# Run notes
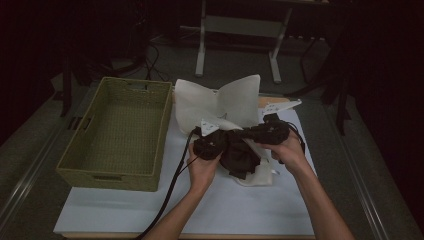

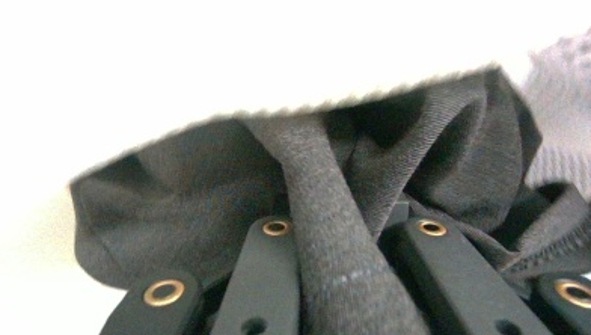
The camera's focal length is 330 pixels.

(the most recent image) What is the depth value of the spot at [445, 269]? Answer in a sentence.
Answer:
The camera is 6.0cm from the spot at [445, 269].
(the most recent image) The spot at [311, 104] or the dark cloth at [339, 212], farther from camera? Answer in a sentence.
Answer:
That's the spot at [311, 104].
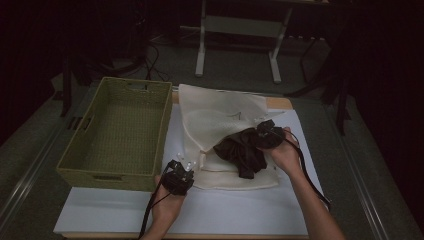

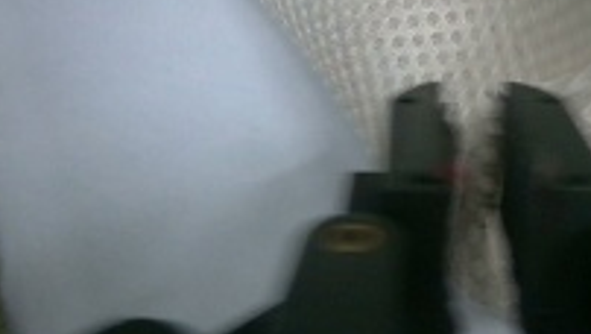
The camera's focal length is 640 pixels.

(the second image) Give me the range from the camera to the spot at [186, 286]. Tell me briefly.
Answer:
Approximately 6.2cm.
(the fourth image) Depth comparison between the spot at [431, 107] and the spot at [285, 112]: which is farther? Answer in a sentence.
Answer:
It's the spot at [285, 112].
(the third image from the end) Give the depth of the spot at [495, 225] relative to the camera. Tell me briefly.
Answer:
Close to 12.4cm.
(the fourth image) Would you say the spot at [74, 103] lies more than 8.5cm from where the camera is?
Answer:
Yes
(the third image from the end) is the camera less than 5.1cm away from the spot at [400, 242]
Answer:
No
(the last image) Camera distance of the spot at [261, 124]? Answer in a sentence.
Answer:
I'd say 16.5cm.
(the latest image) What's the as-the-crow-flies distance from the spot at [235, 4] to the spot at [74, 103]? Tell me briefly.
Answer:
About 5.0cm, straight-line.
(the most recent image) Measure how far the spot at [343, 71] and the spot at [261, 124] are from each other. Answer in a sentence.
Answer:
That's roughly 3.4cm.
